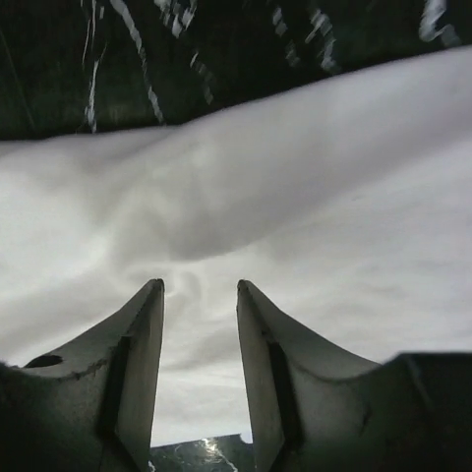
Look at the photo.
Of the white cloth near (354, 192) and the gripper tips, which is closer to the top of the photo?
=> The white cloth near (354, 192) is closer to the top edge than the gripper tips.
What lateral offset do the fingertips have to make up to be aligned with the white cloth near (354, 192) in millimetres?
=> From here, 66 mm right.
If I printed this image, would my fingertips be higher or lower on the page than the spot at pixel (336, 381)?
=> In the image, the fingertips appear higher than the spot at pixel (336, 381).
